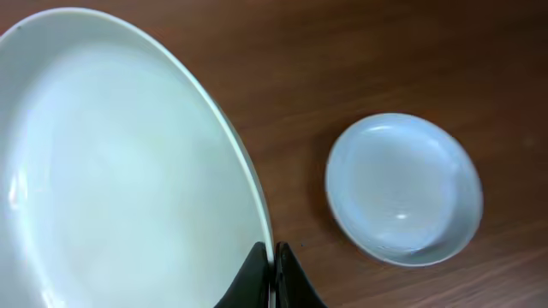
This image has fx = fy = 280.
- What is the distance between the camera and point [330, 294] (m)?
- 0.309 m.
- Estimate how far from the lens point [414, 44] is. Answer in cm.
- 42.5 cm.
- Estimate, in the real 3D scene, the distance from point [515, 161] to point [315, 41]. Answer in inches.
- 12.6 in.
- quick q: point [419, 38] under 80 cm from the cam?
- Yep.
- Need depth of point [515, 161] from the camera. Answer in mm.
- 365 mm.
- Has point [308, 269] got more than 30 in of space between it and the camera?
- Nope.
